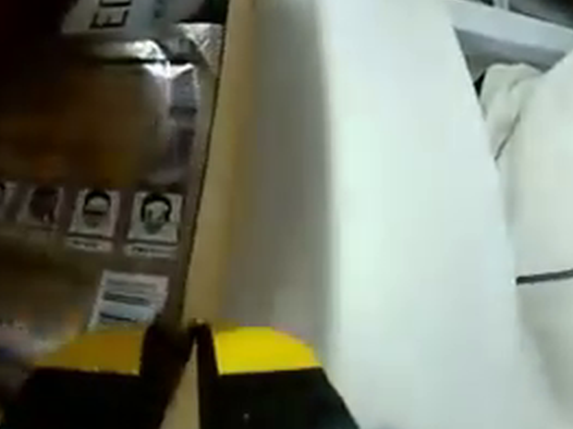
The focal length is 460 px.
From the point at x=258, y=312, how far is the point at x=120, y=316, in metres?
about 0.077 m
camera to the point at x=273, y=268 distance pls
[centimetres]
about 20.8 cm
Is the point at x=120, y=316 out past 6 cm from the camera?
yes
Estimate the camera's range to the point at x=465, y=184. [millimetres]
about 228 mm
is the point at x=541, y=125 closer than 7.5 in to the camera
no
